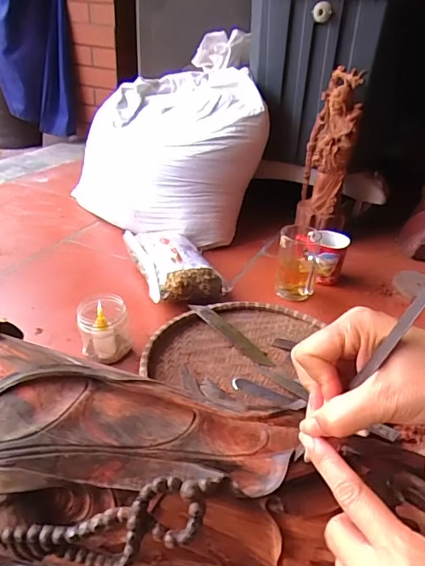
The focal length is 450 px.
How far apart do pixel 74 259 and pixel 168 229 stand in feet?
0.710

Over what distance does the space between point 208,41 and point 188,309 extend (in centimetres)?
76.6

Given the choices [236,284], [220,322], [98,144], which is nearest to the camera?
[220,322]

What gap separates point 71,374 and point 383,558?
0.745 feet

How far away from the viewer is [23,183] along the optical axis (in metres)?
1.351

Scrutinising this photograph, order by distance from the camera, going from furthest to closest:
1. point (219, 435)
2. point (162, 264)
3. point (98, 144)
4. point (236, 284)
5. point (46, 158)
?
point (46, 158) > point (98, 144) > point (236, 284) > point (162, 264) > point (219, 435)

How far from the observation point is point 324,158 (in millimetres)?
984

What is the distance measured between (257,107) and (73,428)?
881 mm

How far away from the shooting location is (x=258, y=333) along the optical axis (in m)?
0.777

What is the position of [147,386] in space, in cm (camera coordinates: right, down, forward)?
(-4.7, 7.5, 33.2)

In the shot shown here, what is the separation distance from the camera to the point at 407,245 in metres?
1.025

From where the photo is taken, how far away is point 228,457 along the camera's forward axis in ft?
1.015

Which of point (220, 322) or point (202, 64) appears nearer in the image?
point (220, 322)

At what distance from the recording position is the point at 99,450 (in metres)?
0.304

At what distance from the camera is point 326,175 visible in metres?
1.003

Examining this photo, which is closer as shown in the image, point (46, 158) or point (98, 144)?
point (98, 144)

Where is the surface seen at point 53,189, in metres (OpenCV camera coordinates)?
(-0.457, -0.268, 1.305)

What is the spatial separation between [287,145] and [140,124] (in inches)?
19.78

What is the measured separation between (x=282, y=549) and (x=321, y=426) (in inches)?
3.81

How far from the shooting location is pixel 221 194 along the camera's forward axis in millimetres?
1008

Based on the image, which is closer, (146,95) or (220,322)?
(220,322)

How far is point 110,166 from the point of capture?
3.723ft

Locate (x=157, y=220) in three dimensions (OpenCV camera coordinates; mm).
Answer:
(-122, -138, 1009)
